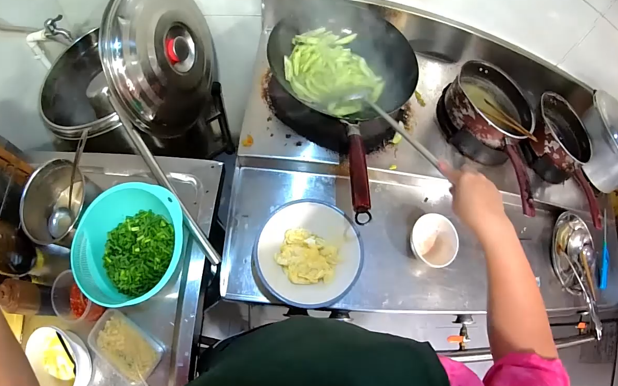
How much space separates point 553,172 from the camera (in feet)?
2.579

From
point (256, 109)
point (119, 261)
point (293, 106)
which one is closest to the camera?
point (119, 261)

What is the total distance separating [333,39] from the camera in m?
0.748

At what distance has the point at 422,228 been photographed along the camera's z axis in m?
0.648

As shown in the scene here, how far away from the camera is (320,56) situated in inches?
28.87

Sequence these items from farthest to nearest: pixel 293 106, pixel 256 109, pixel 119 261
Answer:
pixel 256 109 > pixel 293 106 > pixel 119 261

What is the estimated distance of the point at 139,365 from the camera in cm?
45.8

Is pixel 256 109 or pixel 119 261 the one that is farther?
pixel 256 109

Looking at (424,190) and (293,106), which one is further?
(424,190)

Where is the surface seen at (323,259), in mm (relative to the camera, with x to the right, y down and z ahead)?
(28, 128, 609)

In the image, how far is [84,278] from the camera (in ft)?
1.492

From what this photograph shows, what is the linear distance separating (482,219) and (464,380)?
197mm

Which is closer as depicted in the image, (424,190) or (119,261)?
(119,261)

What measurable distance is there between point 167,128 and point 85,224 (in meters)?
0.399

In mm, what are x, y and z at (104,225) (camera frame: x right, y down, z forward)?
(-406, 57, 544)

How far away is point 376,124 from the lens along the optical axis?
66.5cm

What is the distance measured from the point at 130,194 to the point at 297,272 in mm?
371

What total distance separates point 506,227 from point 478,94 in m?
0.571

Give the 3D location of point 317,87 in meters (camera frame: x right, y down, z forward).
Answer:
(0.023, -0.239, 0.697)

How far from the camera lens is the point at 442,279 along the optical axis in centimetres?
64.9

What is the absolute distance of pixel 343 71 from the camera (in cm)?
74.4

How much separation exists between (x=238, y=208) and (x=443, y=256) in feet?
1.498

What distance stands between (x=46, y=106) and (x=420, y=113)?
3.443ft
